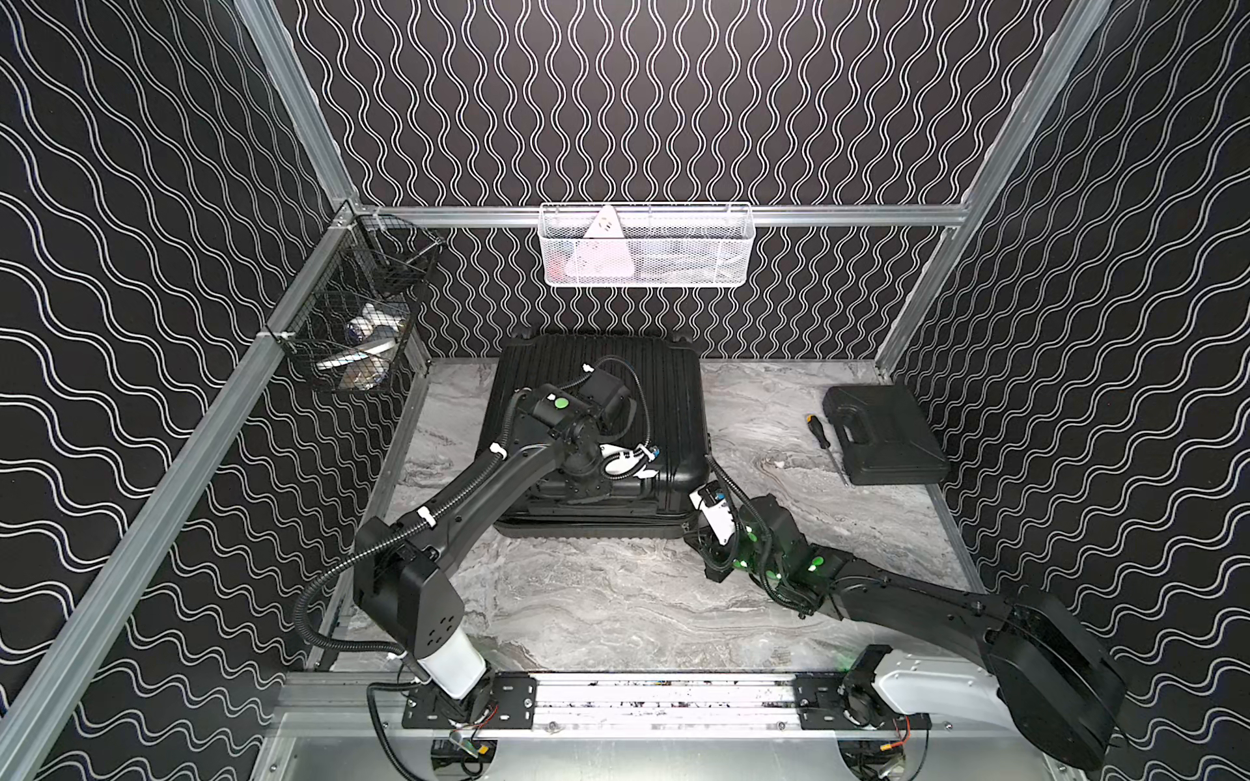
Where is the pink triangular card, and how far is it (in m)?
(603, 252), 0.885 m
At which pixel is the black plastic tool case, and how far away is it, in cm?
(883, 433), 102.0 cm
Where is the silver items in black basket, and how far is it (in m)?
(371, 336), 0.872 m
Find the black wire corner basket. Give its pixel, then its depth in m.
(347, 326), 0.856 m
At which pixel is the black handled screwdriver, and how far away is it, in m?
(816, 426), 1.082 m
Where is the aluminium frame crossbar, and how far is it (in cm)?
(367, 214), 92.8 cm
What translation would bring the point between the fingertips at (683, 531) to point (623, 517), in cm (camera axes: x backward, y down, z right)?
0.6, -2.5, -10.3
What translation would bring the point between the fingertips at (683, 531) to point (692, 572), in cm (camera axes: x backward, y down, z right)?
-5.9, 9.0, 2.3
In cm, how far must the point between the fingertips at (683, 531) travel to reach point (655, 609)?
14.8
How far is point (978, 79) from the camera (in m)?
0.794
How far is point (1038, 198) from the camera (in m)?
0.797
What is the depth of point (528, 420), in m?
0.542
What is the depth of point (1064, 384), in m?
0.734
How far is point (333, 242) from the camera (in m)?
0.867
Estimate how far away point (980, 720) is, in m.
0.527
